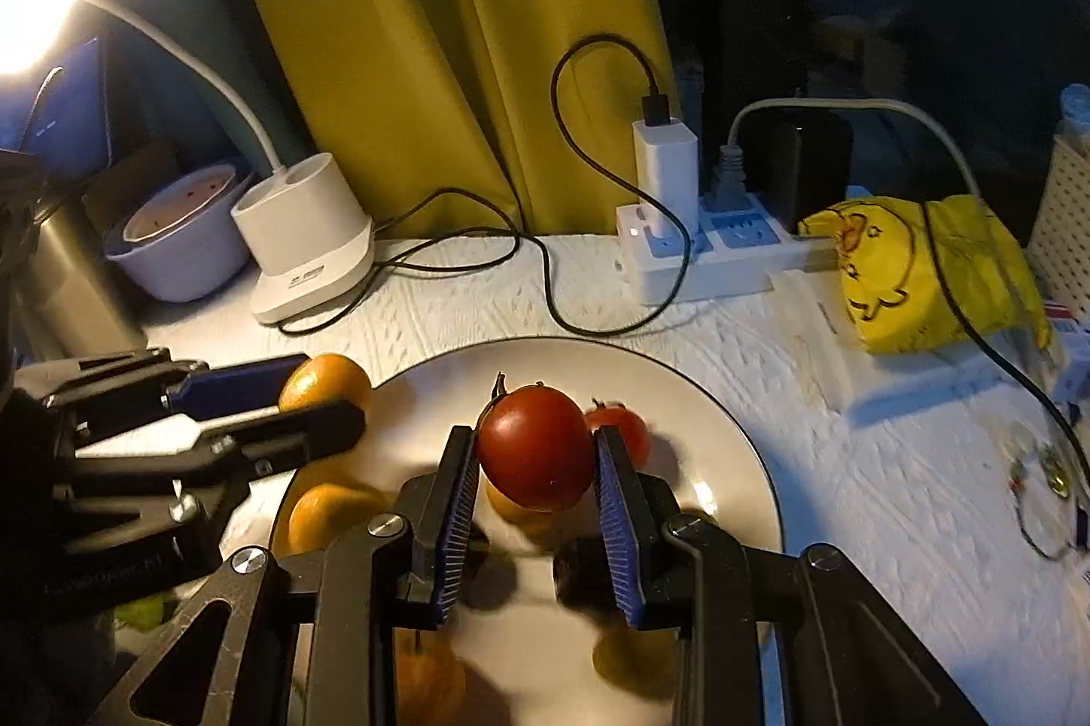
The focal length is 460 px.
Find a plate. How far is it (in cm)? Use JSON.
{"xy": [541, 715], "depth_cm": 10.5}
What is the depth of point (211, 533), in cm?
7.6
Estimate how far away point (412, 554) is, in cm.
7.4
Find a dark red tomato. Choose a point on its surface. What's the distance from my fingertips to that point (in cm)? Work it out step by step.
Where the fingertips would meet: at (538, 444), depth ≈ 12.9 cm
Dark red tomato: at (533, 437), depth ≈ 10.9 cm
Ahead = object depth − fingertip depth = 10.9 − 12.9 = -2.0 cm
Right of the fingertips ≈ -0.1 cm
Down from the fingertips ≈ -0.8 cm
Distance = √(ahead² + right² + down²) = √((-2.0)² + (-0.1)² + (-0.8)²) = 2.2 cm
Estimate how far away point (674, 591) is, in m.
0.07
